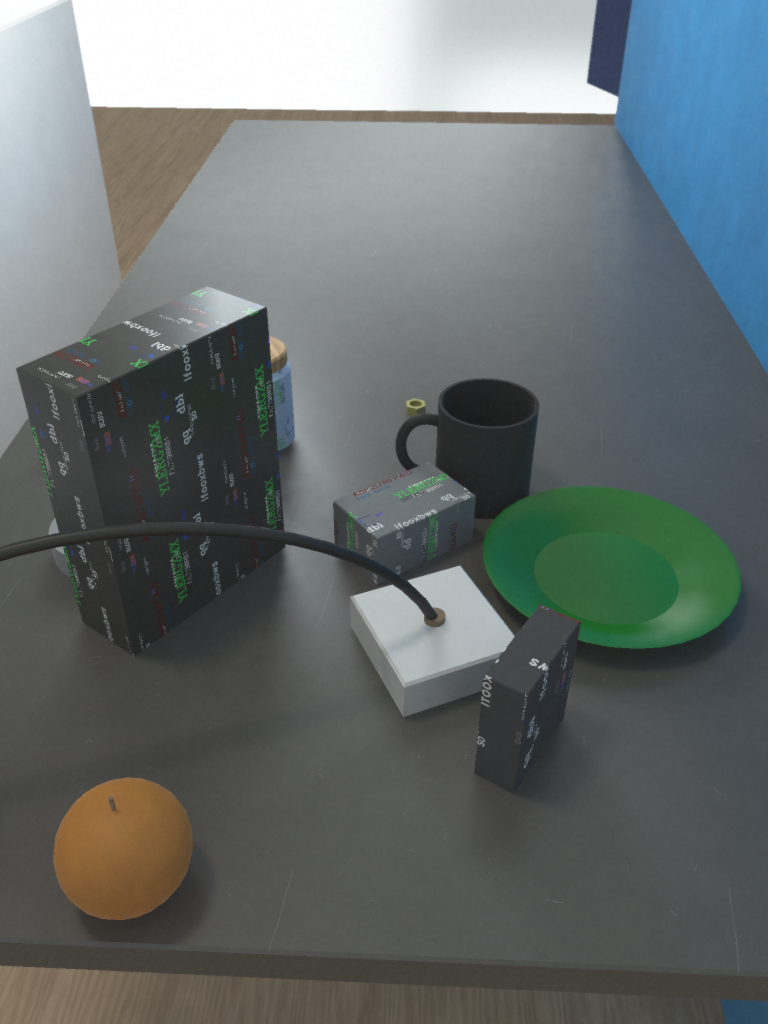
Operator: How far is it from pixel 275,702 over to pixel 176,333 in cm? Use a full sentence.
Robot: Measured in 3D, the distance from pixel 275,702 to pixel 176,333 is 26 centimetres.
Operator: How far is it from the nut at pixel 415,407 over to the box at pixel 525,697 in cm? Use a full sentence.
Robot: Taking depth into account, the nut at pixel 415,407 and the box at pixel 525,697 are 48 centimetres apart.
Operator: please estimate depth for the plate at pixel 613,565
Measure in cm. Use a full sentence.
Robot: The scene depth at the plate at pixel 613,565 is 76 centimetres.
